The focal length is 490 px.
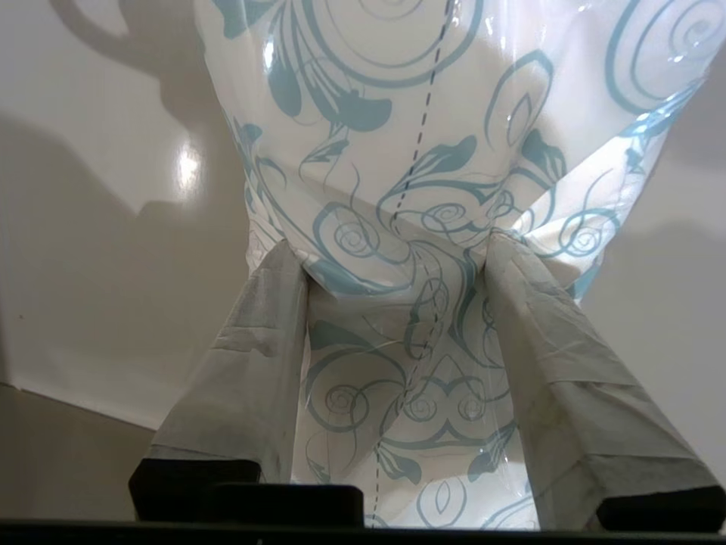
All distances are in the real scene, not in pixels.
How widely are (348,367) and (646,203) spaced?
0.090 metres

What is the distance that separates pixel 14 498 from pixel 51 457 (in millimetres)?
16

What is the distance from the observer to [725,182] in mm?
126

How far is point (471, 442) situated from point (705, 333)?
0.079 m

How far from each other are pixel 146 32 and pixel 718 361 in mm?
187

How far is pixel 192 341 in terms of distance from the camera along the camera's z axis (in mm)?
167

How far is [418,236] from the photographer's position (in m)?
0.120

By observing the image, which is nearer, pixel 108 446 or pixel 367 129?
pixel 367 129

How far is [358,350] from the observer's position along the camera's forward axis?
13.0 centimetres

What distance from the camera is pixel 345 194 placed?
0.115 m

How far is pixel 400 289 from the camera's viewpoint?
0.394 feet

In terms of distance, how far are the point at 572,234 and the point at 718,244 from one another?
4.5cm

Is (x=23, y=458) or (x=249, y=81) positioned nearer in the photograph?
(x=249, y=81)

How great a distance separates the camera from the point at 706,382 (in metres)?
0.157

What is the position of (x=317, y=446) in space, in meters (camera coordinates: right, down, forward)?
(-0.014, 0.051, 0.143)

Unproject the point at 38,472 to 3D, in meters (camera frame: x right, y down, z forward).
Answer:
(-0.112, 0.069, 0.165)

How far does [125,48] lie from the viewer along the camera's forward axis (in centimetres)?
12.0

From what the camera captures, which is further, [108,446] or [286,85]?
[108,446]

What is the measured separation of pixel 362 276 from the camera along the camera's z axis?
0.118m

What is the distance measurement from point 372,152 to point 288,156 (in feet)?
0.063

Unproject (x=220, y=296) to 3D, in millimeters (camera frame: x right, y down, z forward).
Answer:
(-46, 8, 156)
